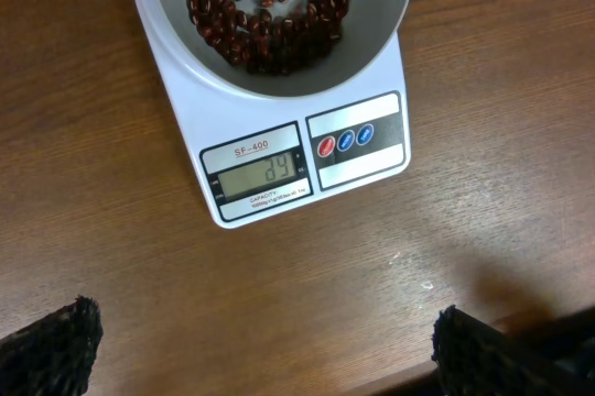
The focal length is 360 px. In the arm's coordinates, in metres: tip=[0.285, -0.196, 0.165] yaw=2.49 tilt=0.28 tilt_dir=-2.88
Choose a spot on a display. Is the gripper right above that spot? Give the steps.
Display: at (262, 174)
Where the gripper would land: (232, 194)
Gap right in the picture ≈ 0.020 m
Gap up in the picture ≈ 0.014 m
Picture right, in the arm's axes = (cos(yaw), sin(yaw)) = (cos(2.49), sin(2.49)) = (-0.795, 0.606)
Picture up, in the arm's axes = (-sin(yaw), cos(yaw)) = (-0.606, -0.795)
Move = gap right × picture right + gap up × picture up = 0.020 × (-0.795, 0.606) + 0.014 × (-0.606, -0.795) = (-0.024, 0.001) m
New position = tip + move = (0.285, -0.196) + (-0.024, 0.001) = (0.261, -0.195) m
Distance to move = √((-0.024)² + 0.001²) = 0.024 m
Lined up (within 0.02 m)? 0.024 ≥ 0.02, so no
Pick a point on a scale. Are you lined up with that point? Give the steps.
Scale: at (284, 152)
Where the gripper would land: (232, 194)
Gap right in the picture ≈ 0.035 m
Gap up in the picture ≈ 0.029 m
Picture right, in the arm's axes = (cos(yaw), sin(yaw)) = (cos(2.49), sin(2.49)) = (-0.795, 0.606)
Picture up, in the arm's axes = (-sin(yaw), cos(yaw)) = (-0.606, -0.795)
Move = gap right × picture right + gap up × picture up = 0.035 × (-0.795, 0.606) + 0.029 × (-0.606, -0.795) = (-0.045, -0.002) m
New position = tip + move = (0.285, -0.196) + (-0.045, -0.002) = (0.240, -0.198) m
Distance to move = √((-0.045)² + (-0.002)²) = 0.045 m
Lined up (within 0.02 m)? 0.045 ≥ 0.02, so no
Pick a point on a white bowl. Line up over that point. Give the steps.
White bowl: at (369, 23)
Where the gripper would land: (232, 194)
Gap right in the picture ≈ 0.069 m
Gap up in the picture ≈ 0.101 m
Picture right, in the arm's axes = (cos(yaw), sin(yaw)) = (cos(2.49), sin(2.49)) = (-0.795, 0.606)
Picture up, in the arm's axes = (-sin(yaw), cos(yaw)) = (-0.606, -0.795)
Move = gap right × picture right + gap up × picture up = 0.069 × (-0.795, 0.606) + 0.101 × (-0.606, -0.795) = (-0.116, -0.038) m
New position = tip + move = (0.285, -0.196) + (-0.116, -0.038) = (0.169, -0.234) m
Distance to move = √((-0.116)² + (-0.038)²) = 0.122 m
Lined up before the move (within 0.02 m)? 0.122 ≥ 0.02, so no
